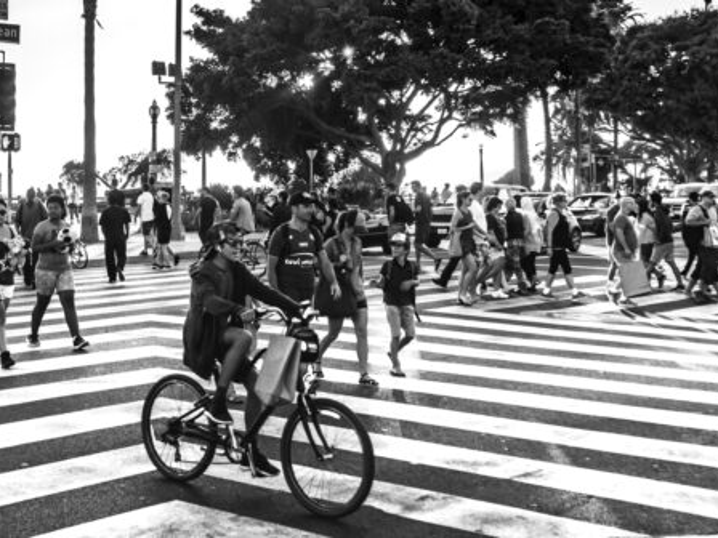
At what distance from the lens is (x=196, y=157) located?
47750 mm

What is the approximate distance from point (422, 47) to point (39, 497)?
36129mm

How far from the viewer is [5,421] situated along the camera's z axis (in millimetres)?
7757

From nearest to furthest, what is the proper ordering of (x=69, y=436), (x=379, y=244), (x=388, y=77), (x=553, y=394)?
1. (x=69, y=436)
2. (x=553, y=394)
3. (x=379, y=244)
4. (x=388, y=77)

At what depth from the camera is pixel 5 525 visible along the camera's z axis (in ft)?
17.5

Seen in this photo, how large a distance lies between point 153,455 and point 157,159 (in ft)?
135

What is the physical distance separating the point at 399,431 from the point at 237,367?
218 cm

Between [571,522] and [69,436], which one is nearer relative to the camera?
[571,522]

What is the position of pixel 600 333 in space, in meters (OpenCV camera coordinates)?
(3.01, 0.82, 14.16)

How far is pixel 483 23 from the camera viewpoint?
40.1m

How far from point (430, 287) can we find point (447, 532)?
541 inches

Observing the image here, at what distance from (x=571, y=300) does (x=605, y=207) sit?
58.5 ft

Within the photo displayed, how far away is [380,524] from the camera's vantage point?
5.61 metres

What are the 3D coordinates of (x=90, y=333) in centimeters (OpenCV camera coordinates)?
(-311, 75, 1250)

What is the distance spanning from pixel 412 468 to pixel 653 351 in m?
6.55

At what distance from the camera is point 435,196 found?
37.9 m

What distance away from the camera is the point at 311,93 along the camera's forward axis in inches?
1702

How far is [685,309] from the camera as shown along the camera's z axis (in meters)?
17.4

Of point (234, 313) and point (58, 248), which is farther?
point (58, 248)

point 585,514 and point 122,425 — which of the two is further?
point 122,425

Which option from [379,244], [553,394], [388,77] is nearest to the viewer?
[553,394]

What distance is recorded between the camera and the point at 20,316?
46.6 ft

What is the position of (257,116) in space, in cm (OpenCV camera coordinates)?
(-406, -608, 4337)
